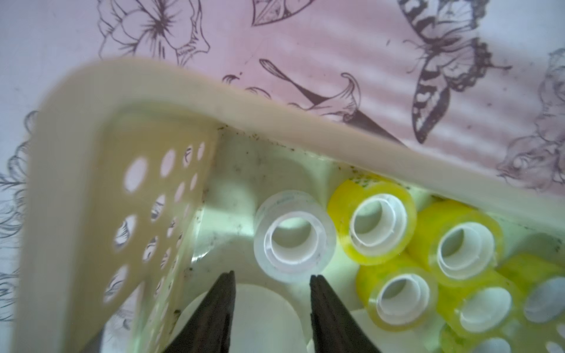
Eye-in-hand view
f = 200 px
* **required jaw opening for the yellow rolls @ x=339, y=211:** 4.7 cm
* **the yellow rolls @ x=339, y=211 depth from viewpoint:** 11.6 cm
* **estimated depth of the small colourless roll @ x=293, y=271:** 12.8 cm
